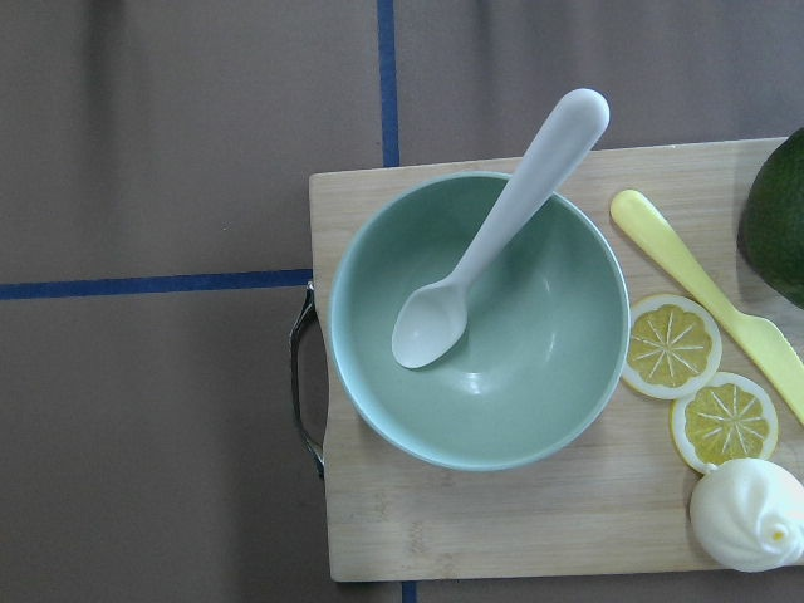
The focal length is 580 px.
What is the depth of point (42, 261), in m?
0.37
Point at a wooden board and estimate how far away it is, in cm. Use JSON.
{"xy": [598, 508], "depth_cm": 33.2}
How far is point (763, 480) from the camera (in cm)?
30.1
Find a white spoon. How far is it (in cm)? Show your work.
Pixel: (431, 320)
Edges: (399, 363), (601, 95)
Size in pixels = sqrt((601 - 399)^2 + (363 - 95)^2) = 336 px
Real size ≈ 16.2 cm
Distance = focal length * real size / size in pixels = 580 * 16.2 / 336 = 28.0 cm
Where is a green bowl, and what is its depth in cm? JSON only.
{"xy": [529, 376], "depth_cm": 30.3}
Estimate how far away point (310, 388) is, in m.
0.36
